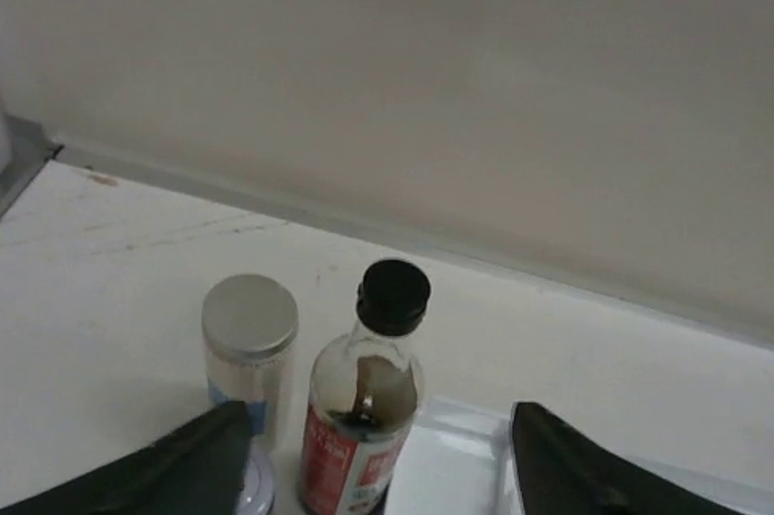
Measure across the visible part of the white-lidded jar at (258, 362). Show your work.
Physical size ~ 5.1 cm
Edges: (206, 362), (291, 362)
Size in the image = 291 - 206 = 85 px
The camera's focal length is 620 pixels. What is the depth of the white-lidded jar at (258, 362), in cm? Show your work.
Depth = focal length * physical size / size in the image = 620 * 5.1 / 85 = 37.2 cm
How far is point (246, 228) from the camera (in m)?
0.612
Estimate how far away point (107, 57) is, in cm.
56.1
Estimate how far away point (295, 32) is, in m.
0.507
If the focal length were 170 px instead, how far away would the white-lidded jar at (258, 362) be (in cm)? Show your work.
Depth = focal length * physical size / size in the image = 170 * 5.1 / 85 = 10.2 cm
